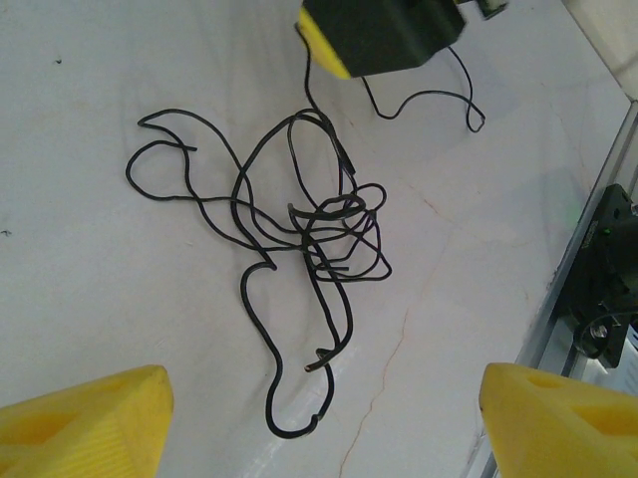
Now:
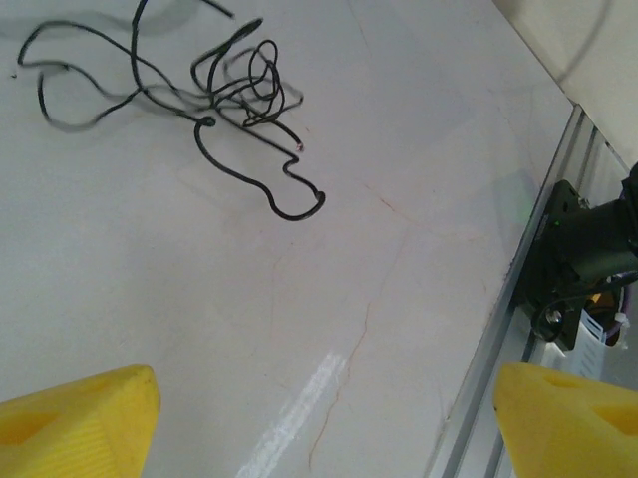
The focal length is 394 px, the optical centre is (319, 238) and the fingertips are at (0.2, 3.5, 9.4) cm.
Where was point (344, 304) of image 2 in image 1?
[382, 310]
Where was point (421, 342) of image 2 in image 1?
[458, 352]
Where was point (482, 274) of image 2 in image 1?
[525, 282]
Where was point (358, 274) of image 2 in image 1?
[397, 279]
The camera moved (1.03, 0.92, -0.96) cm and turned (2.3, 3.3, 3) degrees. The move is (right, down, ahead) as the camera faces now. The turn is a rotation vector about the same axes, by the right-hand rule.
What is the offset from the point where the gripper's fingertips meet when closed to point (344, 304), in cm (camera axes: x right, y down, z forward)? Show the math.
Same point in image 1: (382, 310)
Lens distortion: small
Without the rotation = (382, 310) rotated by (-2.3, -3.3, -3) degrees = (363, 323)
Shift in x = 363 - 344 = 19 px
Pixels from centre = 363 - 319 = 44 px
Depth = (focal length * move right - pixels from centre * move ahead) / shift = (394 * 1.03 - 44 * (-0.96)) / 19 = (405.82 - (-42.24)) / 19 = 448.06 / 19 = 23.6 cm
Right of the camera = (x - centre x) * depth / focal length = (344 - 319) * 23.6 / 394 = 1.5 cm
Down from the camera = (y - centre y) * depth / focal length = (304 - 238) * 23.6 / 394 = 4.0 cm
Offset = (right, down, depth) - fingertips = (1.5, 4.0, 23.6) - (0.2, 3.5, 9.4) = (1.3, 0.5, 14.2) cm
Between the fingers? no
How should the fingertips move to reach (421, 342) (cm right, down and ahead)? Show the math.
Same point in image 1: (458, 352)
Lens distortion: small
Without the rotation = (458, 352) rotated by (-2.3, -3.3, -3) degrees = (441, 360)
Shift in x = 441 - 421 = 20 px
Pixels from centre = 441 - 319 = 122 px
Depth = (focal length * move right - pixels from centre * move ahead) / shift = (394 * 1.03 - 122 * (-0.96)) / 20 = (405.82 - (-117.12)) / 20 = 522.94 / 20 = 26.1 cm
Right of the camera = (x - centre x) * depth / focal length = (421 - 319) * 26.1 / 394 = 6.8 cm
Down from the camera = (y - centre y) * depth / focal length = (342 - 238) * 26.1 / 394 = 6.9 cm
Offset = (right, down, depth) - fingertips = (6.8, 6.9, 26.1) - (0.2, 3.5, 9.4) = (6.6, 3.4, 16.7) cm
Between the fingers? no
